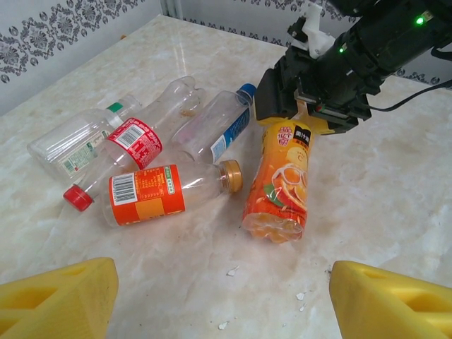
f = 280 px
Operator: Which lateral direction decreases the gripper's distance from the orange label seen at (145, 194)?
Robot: left
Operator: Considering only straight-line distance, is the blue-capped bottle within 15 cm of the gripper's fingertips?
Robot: no
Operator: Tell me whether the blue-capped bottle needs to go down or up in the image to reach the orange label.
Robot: down
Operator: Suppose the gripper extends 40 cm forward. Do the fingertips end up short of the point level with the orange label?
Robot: no
